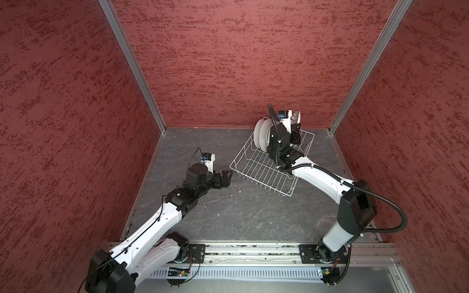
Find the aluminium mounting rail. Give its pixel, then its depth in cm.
(363, 253), 77.4 cm
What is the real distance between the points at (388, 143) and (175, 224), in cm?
105.7
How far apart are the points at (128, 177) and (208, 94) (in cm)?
62.2
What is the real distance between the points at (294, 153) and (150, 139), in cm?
90.3
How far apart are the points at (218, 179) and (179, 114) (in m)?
0.696
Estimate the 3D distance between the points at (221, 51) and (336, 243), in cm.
94.1
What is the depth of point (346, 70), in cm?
96.3
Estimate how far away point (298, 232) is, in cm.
81.7
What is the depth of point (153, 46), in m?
0.864
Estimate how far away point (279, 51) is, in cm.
87.5
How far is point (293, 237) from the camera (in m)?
0.803
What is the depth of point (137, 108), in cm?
97.0
